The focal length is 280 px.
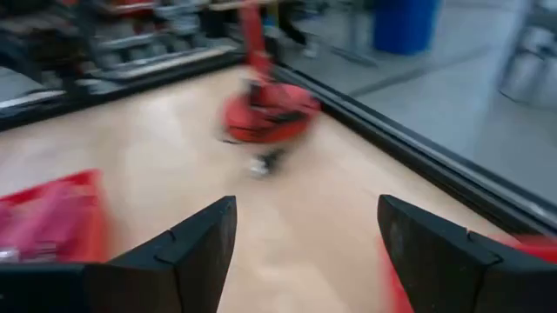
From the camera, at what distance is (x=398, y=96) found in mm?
2260

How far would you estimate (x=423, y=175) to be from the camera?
1.010 feet

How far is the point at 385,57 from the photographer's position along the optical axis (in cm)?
292.9

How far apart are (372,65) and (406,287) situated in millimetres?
3022

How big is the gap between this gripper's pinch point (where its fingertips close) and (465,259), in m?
0.06

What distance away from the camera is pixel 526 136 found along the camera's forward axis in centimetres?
168.9

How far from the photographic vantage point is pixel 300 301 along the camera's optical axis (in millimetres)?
216

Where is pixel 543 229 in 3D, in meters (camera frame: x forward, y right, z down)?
(0.224, 0.212, 0.057)

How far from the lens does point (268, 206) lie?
300mm

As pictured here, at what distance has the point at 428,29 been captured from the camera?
2.84 m

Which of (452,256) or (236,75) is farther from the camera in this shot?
(236,75)

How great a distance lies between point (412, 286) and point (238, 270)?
0.19m

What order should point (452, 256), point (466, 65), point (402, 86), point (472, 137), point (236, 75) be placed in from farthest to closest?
point (466, 65) → point (402, 86) → point (472, 137) → point (236, 75) → point (452, 256)

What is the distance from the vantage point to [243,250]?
0.848 ft

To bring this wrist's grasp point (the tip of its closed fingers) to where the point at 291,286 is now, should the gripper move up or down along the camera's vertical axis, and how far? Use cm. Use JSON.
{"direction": "down", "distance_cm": 8.6}

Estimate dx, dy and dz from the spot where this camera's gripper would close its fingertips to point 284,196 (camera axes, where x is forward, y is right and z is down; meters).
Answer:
(0.200, -0.005, 0.024)

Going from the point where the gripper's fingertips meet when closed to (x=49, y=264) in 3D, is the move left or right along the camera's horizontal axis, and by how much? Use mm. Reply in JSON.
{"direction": "left", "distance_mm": 40}

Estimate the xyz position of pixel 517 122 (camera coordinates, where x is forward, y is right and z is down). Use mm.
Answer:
(1809, 1549, -231)

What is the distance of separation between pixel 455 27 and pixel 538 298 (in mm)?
4373

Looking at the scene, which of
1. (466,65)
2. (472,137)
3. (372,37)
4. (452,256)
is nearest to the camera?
(452,256)

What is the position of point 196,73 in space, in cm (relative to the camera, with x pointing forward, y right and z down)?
(63.3, -18.7, -19.0)

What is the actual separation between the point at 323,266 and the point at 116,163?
0.32 meters

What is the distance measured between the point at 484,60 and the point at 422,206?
3104 mm

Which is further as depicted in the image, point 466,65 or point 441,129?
point 466,65

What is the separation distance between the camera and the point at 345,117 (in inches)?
15.83

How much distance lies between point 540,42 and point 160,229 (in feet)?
9.69

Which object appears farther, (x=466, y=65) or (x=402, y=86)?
(x=466, y=65)
